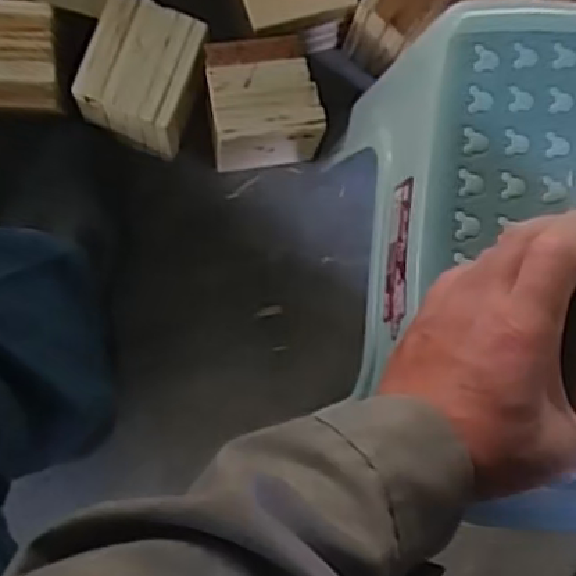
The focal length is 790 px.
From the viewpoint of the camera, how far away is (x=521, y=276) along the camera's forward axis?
0.366 meters

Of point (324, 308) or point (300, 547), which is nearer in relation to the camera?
point (300, 547)

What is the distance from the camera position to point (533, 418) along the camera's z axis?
35.2 cm

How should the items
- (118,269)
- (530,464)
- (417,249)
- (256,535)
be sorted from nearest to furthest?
1. (256,535)
2. (530,464)
3. (417,249)
4. (118,269)

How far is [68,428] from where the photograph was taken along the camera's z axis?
20.74 inches

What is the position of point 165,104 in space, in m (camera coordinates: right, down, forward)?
(-0.097, -0.145, 0.657)

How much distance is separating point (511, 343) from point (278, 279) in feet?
1.360

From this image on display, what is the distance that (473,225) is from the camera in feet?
1.449

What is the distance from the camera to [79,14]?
67.0cm

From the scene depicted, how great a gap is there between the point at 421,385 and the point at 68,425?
263 millimetres

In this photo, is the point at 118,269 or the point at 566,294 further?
the point at 118,269

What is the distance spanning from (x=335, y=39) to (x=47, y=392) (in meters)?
0.446

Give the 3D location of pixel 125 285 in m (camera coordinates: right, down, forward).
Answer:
(-0.139, -0.001, 0.693)

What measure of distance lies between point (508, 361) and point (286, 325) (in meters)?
0.411

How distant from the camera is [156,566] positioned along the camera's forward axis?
260 mm

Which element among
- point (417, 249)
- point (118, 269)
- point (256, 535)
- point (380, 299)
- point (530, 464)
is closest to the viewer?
point (256, 535)

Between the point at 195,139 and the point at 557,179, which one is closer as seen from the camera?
the point at 557,179

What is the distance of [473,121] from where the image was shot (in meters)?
0.450

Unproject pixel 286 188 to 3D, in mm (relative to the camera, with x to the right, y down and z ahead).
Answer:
(-1, -92, 752)

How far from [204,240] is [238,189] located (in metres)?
0.058

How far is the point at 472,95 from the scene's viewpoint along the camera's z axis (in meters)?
0.451

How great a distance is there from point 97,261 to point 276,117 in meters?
0.190

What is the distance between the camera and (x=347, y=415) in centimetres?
35.6
